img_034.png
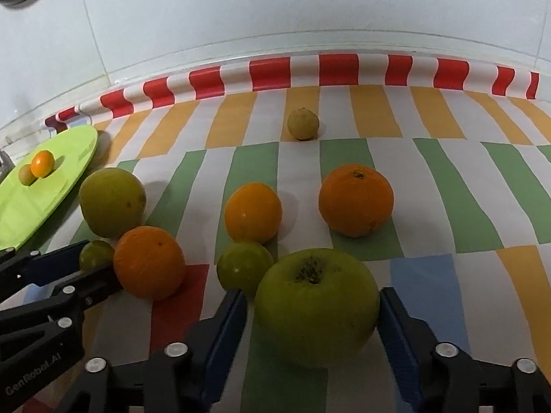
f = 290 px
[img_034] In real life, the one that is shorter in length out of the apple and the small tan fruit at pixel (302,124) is the small tan fruit.
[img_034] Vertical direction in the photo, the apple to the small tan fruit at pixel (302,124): up.
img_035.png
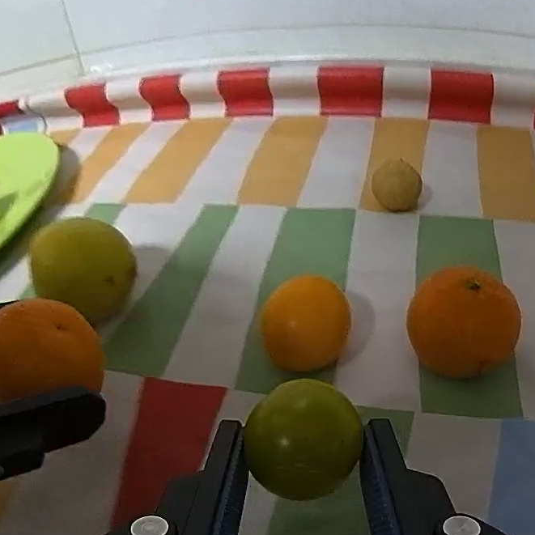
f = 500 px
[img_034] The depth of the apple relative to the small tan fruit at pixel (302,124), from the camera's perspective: closer.
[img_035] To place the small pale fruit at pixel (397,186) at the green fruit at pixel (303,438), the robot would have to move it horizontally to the left in the image.
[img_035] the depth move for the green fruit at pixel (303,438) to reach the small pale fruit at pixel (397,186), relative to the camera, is farther
